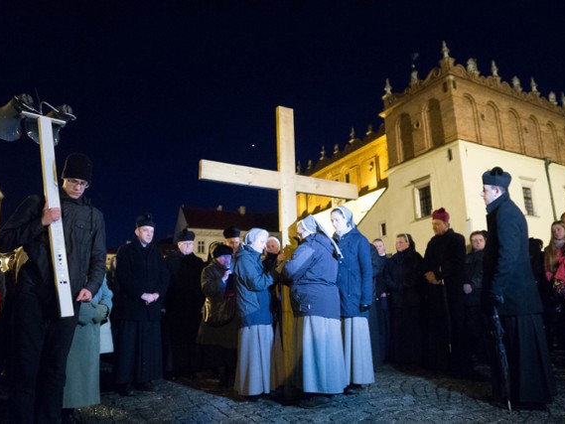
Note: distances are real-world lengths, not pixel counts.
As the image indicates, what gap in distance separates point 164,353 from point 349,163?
108 ft

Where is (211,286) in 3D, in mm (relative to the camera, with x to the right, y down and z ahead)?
(-970, 1013, 5488)

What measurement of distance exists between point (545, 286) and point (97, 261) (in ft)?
21.7

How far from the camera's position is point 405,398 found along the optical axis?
4.28m

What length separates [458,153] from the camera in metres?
22.1

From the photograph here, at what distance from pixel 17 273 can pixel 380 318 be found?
543 centimetres

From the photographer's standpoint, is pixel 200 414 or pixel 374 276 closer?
pixel 200 414

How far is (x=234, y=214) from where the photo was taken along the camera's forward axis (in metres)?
54.6

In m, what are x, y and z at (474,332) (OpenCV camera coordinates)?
(2.90, 1.82, 6.00)

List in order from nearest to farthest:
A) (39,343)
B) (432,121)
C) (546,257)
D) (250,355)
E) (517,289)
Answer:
(39,343)
(517,289)
(250,355)
(546,257)
(432,121)

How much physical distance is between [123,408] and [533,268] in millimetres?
6579

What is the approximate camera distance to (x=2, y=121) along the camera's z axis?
3.52 metres

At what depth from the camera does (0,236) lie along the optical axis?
3174 millimetres

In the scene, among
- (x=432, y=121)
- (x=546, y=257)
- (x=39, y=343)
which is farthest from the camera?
(x=432, y=121)

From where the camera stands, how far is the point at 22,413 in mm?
3026

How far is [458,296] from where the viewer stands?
5.76m

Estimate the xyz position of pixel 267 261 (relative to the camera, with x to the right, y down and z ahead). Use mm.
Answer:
(-250, 843, 6825)

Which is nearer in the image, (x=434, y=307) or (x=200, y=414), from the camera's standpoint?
(x=200, y=414)

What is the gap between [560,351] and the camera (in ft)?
23.4

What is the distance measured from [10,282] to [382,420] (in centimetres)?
553

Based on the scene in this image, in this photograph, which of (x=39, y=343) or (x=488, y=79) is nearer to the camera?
(x=39, y=343)

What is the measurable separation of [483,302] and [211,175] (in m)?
3.74

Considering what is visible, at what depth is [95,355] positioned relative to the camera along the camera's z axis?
417 cm
